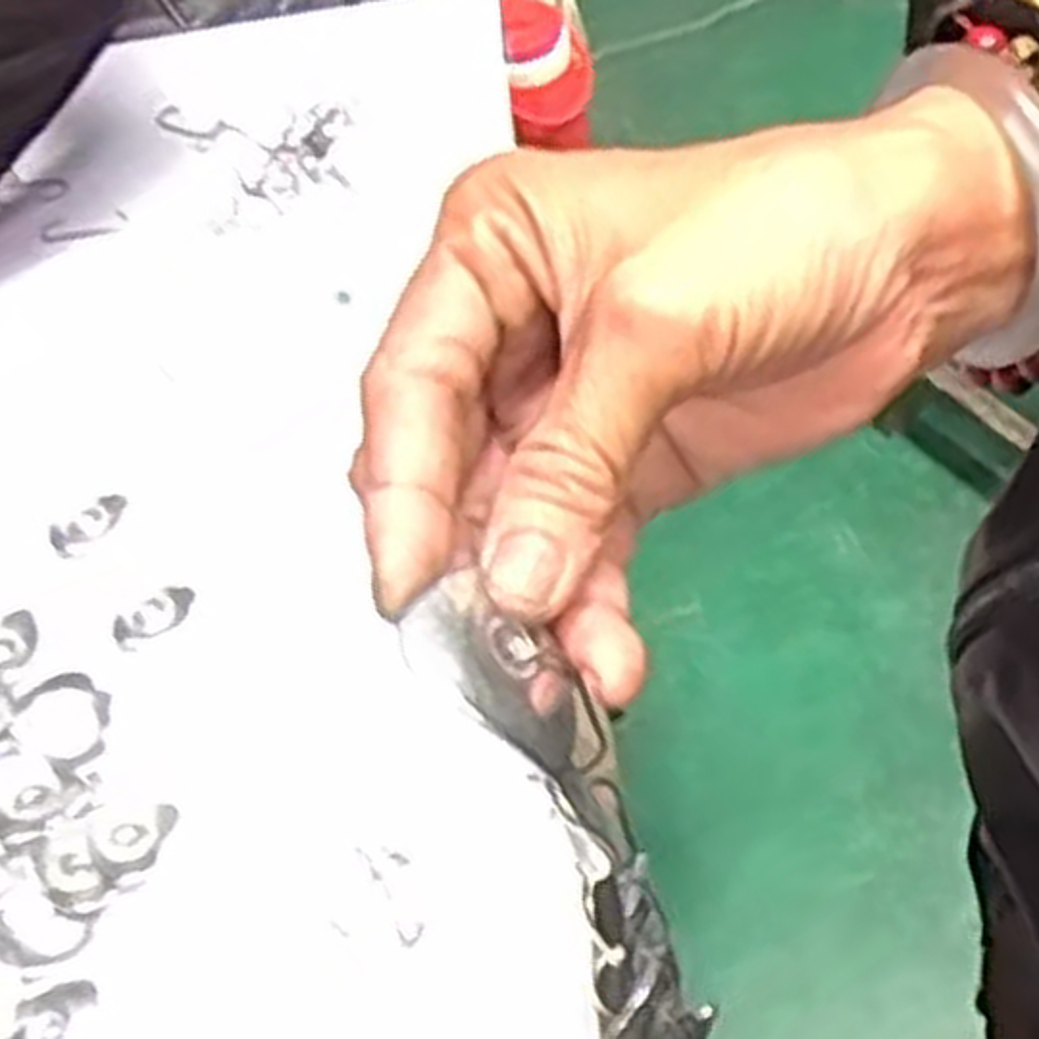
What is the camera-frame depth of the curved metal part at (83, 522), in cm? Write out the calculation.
Edges: (51, 546), (128, 501)
Physical span across the view ≈ 3.8 cm
Span in the image = √((128 - 51)² + (546 - 501)²) = 89 px
Focal length ≈ 1540 px
Distance = focal length · physical span / span in the image = 1540 · 3.8 / 89 = 65.8 cm
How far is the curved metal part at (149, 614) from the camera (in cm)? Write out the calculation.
Edges: (113, 640), (195, 592)
Physical span across the view ≈ 3.8 cm
Span in the image = √((195 - 113)² + (640 - 592)²) = 95 px
Distance = focal length · physical span / span in the image = 1540 · 3.8 / 95 = 61.6 cm
